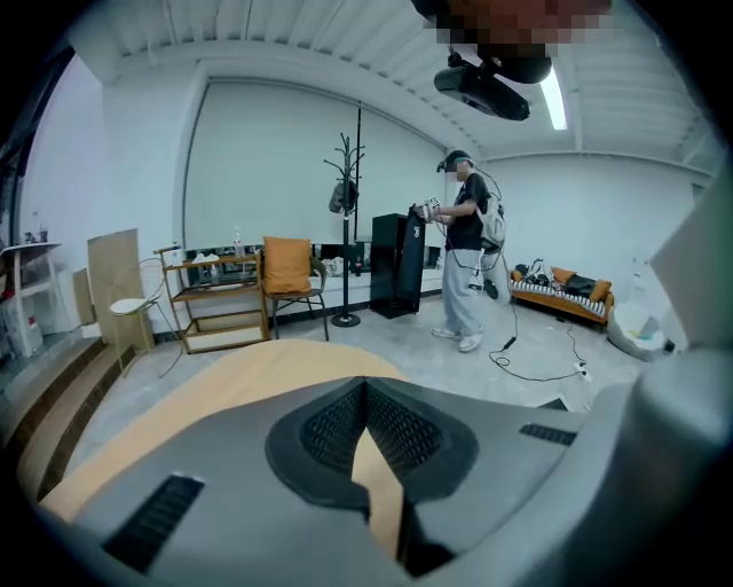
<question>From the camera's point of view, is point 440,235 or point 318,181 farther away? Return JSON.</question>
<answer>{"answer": "point 440,235"}</answer>
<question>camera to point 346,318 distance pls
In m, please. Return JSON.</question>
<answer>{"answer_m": 1.73}</answer>
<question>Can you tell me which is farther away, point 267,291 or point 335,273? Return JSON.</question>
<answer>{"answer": "point 335,273"}</answer>
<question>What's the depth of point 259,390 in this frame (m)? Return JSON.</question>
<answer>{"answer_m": 0.29}</answer>
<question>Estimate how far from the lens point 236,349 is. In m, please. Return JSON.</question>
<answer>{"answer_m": 1.10}</answer>
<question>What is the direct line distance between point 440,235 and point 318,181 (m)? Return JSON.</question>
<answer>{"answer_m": 2.21}</answer>
